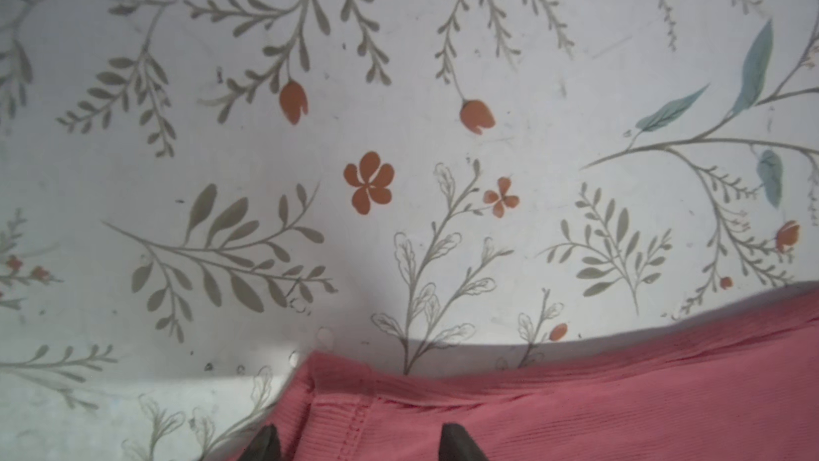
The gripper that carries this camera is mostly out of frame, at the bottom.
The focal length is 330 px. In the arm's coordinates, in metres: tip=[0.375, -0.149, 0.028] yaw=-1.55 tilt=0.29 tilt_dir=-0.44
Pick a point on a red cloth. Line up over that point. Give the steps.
Red cloth: at (693, 444)
Spot straight below the gripper: (354, 402)
Offset right in the picture ≈ 0.153 m
Offset up in the picture ≈ -0.039 m
Picture right, in the arm's axes = (cos(yaw), sin(yaw)) = (cos(-1.55), sin(-1.55)) = (0.021, -1.000)
Picture up, in the arm's axes = (-sin(yaw), cos(yaw)) = (1.000, 0.021)
Move = offset right * picture right + offset up * picture up = 0.153 * (0.021, -1.000) + (-0.039) * (1.000, 0.021) = (-0.036, -0.154) m
Goal = tip + move = (0.375, -0.149) + (-0.036, -0.154) = (0.339, -0.303) m
Distance to move = sqrt((-0.036)^2 + (-0.154)^2) = 0.158 m
Lined up before the move (within 0.02 m)? 0.158 >= 0.02, so no
